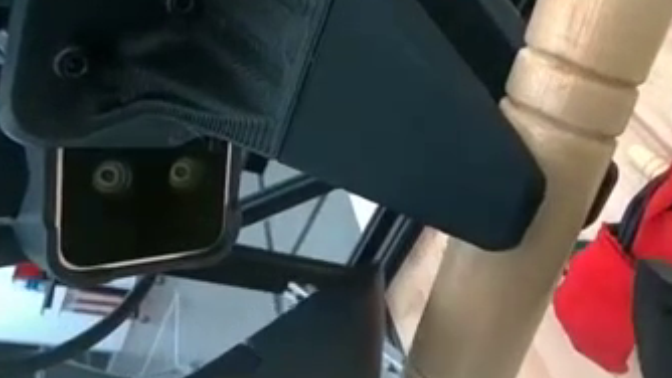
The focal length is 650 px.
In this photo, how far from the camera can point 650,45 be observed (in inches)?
2.84

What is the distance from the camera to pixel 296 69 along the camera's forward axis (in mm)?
89

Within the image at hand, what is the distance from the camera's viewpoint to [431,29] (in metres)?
0.08

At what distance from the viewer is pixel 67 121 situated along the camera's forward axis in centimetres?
10.9

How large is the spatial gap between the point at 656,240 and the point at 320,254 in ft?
9.21

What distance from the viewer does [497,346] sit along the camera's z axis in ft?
0.29

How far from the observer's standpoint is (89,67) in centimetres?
10.7

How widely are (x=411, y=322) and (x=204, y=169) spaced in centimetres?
51.8

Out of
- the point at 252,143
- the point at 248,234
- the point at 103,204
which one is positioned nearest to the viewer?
the point at 252,143

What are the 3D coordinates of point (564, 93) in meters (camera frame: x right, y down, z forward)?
(0.027, -0.011, 0.075)

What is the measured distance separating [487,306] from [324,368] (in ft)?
0.09

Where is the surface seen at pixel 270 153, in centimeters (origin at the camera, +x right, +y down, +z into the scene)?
(-0.9, -0.5, 9.5)

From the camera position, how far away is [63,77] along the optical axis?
0.10 m

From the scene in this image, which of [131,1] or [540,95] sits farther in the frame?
[131,1]

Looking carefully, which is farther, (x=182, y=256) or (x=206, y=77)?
(x=182, y=256)

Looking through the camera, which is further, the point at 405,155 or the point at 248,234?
the point at 248,234

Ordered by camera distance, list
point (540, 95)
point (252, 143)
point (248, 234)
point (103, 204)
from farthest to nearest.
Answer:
1. point (248, 234)
2. point (103, 204)
3. point (252, 143)
4. point (540, 95)

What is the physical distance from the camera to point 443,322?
0.299 feet

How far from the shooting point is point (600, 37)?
0.07 m

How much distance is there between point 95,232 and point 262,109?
7.9 cm

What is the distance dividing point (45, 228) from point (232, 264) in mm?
515

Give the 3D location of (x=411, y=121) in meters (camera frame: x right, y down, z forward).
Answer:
(0.010, -0.009, 0.082)
